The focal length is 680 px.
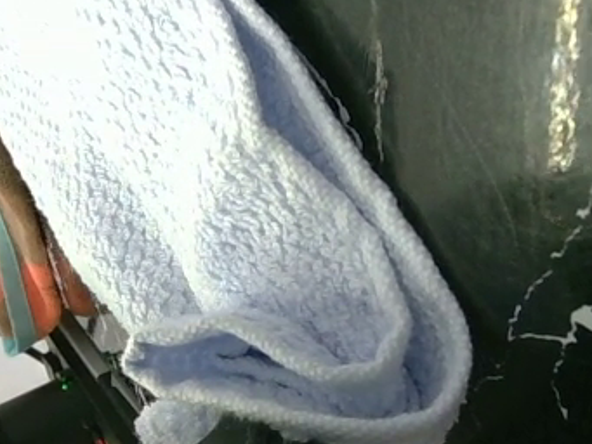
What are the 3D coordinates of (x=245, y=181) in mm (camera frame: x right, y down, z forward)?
(-8, -6, 113)

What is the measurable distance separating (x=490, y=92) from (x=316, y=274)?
40mm

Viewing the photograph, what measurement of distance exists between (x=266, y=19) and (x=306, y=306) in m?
0.05

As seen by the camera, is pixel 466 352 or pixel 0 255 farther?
pixel 0 255

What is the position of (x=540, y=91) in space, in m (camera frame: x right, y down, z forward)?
(0.027, -0.014, 0.077)

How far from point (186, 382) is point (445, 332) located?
43mm

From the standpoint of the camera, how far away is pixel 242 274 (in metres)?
0.12

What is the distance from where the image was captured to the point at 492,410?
0.10 metres

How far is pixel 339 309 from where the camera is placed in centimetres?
10.7

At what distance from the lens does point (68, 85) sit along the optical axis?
0.472ft

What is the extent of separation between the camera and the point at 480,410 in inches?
4.16

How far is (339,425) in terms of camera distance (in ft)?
0.31

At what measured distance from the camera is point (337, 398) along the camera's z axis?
0.10 m

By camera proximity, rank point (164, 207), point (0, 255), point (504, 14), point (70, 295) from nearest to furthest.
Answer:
point (504, 14) < point (164, 207) < point (70, 295) < point (0, 255)

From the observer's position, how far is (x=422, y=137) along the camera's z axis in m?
0.10

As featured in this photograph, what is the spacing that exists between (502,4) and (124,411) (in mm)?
388

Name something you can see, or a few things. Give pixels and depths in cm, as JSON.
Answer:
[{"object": "white towel", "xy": [236, 257], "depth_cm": 11.7}]
